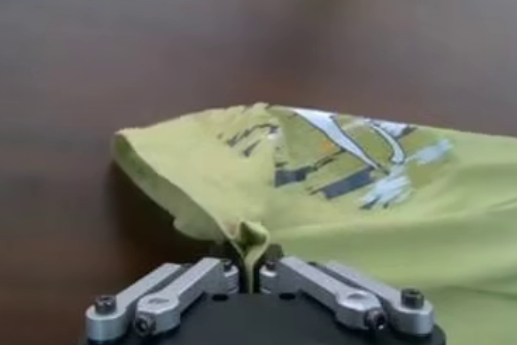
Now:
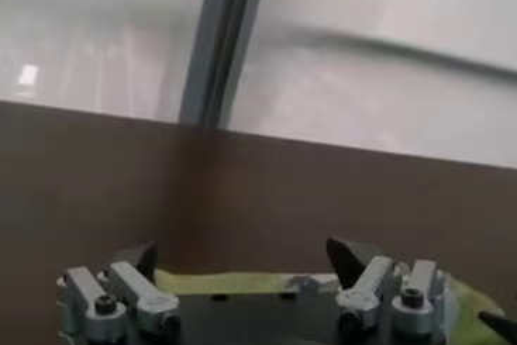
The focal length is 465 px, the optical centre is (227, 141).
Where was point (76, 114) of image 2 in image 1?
out of view
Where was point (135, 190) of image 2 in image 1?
[348, 19]
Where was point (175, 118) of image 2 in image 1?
out of view
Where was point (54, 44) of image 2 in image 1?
out of view
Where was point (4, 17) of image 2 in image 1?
out of view
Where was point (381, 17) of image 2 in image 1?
out of view
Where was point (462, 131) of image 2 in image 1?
out of view
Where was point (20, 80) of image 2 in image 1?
out of view
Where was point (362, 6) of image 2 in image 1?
out of view
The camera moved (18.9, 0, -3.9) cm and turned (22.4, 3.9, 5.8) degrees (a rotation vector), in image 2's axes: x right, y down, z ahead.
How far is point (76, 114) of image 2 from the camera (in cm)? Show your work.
In image 1: out of view, so can't triangulate
Estimated depth ≈ 65.3 cm
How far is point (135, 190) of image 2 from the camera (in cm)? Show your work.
In image 1: (348, 19)
Lens distortion: small
Without the rotation = (348, 19) rotated by (-22.4, -3.9, -5.8) degrees = (308, 194)
Shift in x = 308 - 135 = 173 px
Pixels from centre = 308 - 227 = 81 px
Depth = (focal length · move right - pixels from centre · move ahead) / shift = (465 · 18.9 - 81 · (-3.9)) / 173 = (8788.5 - (-315.9)) / 173 = 9104.4 / 173 = 52.6 cm
